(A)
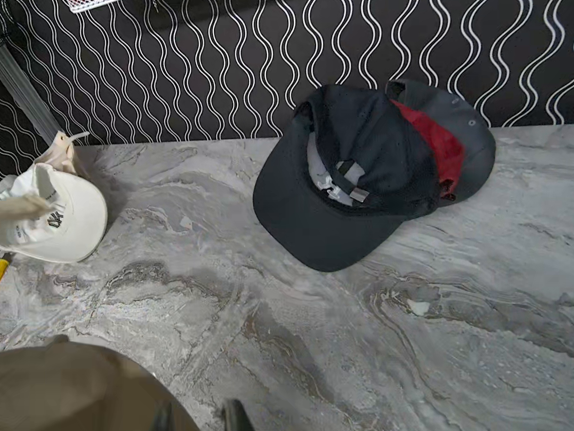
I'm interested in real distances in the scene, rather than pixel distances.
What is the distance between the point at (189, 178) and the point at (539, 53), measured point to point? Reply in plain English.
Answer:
Approximately 54.2 cm.
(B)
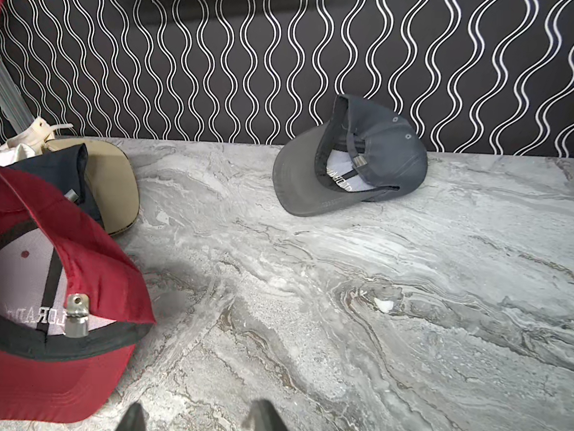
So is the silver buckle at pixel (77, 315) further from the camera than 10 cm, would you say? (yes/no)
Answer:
Yes
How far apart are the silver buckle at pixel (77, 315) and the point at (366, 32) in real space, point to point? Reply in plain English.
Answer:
Somewhere around 55.2 cm.
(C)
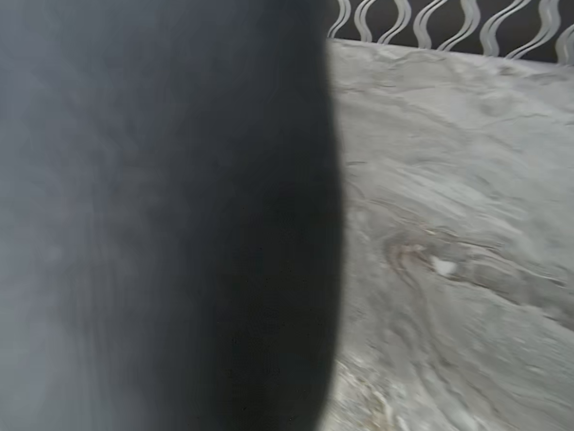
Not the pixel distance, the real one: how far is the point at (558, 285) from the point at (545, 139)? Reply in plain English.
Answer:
It's about 17.0 cm.
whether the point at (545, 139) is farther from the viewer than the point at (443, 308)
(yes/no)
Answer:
Yes
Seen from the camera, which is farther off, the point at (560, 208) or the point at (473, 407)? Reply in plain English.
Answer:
The point at (560, 208), I'd say.
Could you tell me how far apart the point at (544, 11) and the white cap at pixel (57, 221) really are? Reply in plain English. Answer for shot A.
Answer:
approx 80.8 cm
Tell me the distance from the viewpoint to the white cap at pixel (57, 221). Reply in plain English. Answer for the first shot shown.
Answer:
Approximately 57.5 cm.
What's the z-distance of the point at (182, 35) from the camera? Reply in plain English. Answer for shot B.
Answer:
59.7 cm from the camera.
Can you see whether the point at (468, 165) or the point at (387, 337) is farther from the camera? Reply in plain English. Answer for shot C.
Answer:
Looks like the point at (468, 165).
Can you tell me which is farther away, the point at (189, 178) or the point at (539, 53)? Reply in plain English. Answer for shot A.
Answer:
The point at (189, 178) is the farther one.
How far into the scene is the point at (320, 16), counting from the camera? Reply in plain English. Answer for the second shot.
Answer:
The point at (320, 16) sits about 55.8 cm away.
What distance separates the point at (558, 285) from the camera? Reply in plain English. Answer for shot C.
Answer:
Roughly 38.4 cm.
